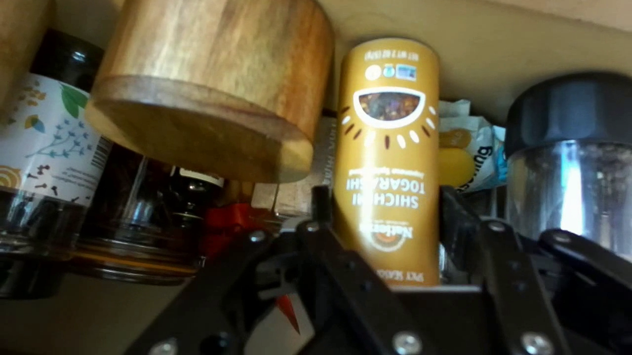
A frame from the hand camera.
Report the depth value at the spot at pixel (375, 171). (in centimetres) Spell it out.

Fifteen centimetres

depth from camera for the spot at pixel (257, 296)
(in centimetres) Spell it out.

Twelve centimetres

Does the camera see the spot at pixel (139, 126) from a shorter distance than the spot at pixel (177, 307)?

No

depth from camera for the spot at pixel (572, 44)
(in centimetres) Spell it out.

Fifteen centimetres

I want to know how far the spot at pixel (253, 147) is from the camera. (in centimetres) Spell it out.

Fifteen centimetres

